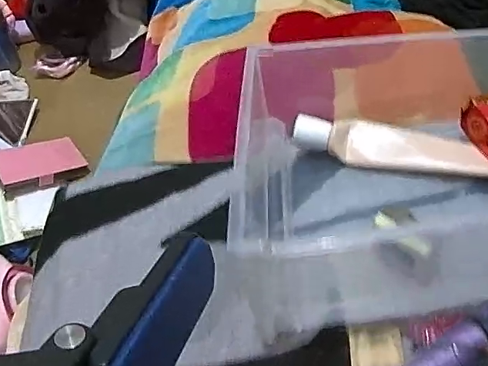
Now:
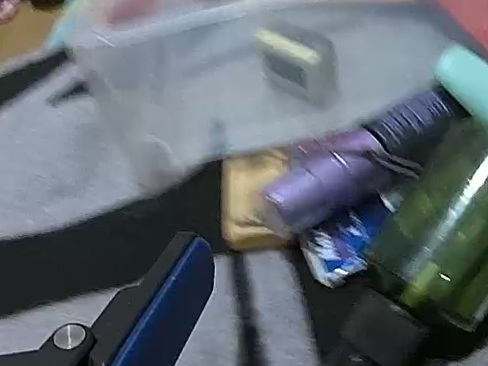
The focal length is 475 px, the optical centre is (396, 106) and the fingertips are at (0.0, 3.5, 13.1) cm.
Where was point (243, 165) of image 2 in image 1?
[365, 340]
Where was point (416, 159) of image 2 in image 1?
out of view
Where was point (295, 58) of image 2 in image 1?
[408, 248]
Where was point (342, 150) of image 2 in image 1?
[457, 343]
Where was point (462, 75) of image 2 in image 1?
out of view
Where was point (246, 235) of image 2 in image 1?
out of view
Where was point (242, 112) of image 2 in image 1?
[357, 286]
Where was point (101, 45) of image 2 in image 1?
[256, 254]
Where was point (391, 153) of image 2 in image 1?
out of view
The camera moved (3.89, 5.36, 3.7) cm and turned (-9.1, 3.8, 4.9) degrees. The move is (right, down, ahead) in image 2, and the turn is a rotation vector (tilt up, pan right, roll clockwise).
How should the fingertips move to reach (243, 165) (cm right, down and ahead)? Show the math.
In image 1: (365, 340)
Lens distortion: significant, but it mostly cancels in the depth
Corrected for the turn = (365, 340) rotated by (9.1, -3.8, -4.9) degrees = (352, 256)
Shift in x = 352 - 243 = 109 px
Pixels from centre = 352 - 396 = -44 px
Depth = (focal length * move right - pixels from centre * move ahead) / shift = (475 * 3.89 - (-44) * 3.7) / 109 = (1847.75 - (-162.8)) / 109 = 2010.55 / 109 = 18.4 cm
Right of the camera ≈ -6.2 cm
Down from the camera ≈ 2.4 cm
Offset = (right, down, depth) - fingertips = (-6.2, 2.4, 18.4) - (0.0, 3.5, 13.1) = (-6.2, -1.1, 5.3) cm
Between the fingers? no
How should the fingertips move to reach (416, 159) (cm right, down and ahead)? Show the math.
In image 1: out of view, so can't triangulate
Depth ≈ 17.0 cm
Right of the camera = (x - centre x) * depth / focal length = (416 - 396) * 17.0 / 475 = 0.7 cm
Down from the camera = (y - centre y) * depth / focal length = (159 - 106) * 17.0 / 475 = 1.9 cm
Offset = (right, down, depth) - fingertips = (0.7, 1.9, 17.0) - (0.0, 3.5, 13.1) = (0.7, -1.6, 3.9) cm
Between the fingers? no
